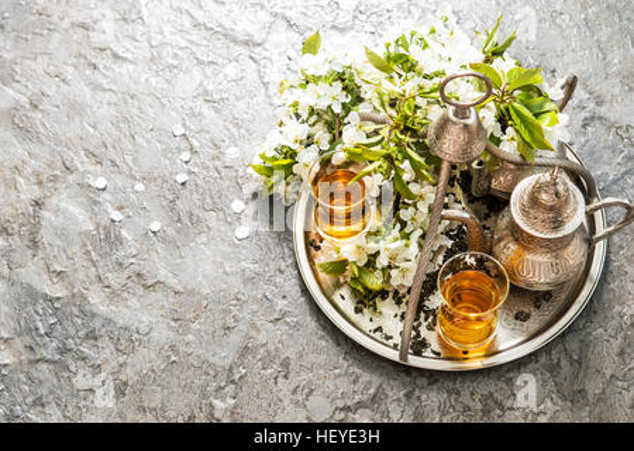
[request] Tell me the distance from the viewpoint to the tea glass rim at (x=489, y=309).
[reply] Estimated at 34.8 in.
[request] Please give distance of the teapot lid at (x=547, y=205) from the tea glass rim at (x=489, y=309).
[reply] My estimate is 4.0 in.
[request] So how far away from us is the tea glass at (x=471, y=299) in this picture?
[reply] I'd say 36.7 in.
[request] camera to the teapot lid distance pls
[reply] The teapot lid sits about 33.7 in away.
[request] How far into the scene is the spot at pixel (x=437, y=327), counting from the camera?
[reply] It's 37.2 in away.
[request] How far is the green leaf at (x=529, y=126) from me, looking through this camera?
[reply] It's about 33.4 in away.
